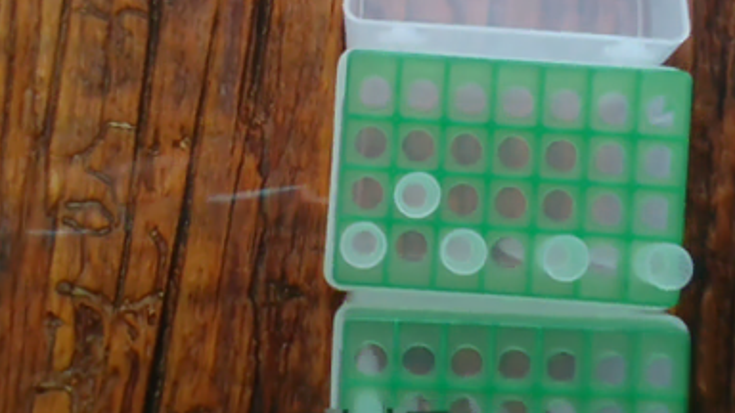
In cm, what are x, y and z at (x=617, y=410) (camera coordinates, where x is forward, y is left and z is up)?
(29.7, -8.6, -7.0)

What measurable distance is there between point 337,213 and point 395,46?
0.224 feet

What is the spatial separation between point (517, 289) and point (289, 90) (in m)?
0.187

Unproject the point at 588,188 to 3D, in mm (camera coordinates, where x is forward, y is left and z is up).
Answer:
(298, -77, 6)

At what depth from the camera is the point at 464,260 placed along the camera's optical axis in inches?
11.35

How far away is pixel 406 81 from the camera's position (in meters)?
0.298

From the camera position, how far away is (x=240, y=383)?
43.9 centimetres

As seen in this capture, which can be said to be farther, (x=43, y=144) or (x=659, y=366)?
(x=43, y=144)

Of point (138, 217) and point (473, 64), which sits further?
point (138, 217)

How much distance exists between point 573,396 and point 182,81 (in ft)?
0.816

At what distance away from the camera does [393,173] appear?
29.8 cm

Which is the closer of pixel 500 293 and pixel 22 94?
pixel 500 293

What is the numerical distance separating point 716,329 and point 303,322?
209mm

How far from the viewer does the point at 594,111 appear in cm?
29.9

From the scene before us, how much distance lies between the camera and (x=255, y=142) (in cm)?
43.5

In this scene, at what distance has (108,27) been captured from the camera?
43.3 centimetres

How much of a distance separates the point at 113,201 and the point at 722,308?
0.311 metres

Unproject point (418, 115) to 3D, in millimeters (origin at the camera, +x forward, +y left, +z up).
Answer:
(298, -18, 32)

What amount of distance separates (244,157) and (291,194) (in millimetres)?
30

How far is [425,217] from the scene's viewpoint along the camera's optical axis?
296mm

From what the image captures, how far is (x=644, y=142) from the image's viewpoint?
0.298 metres
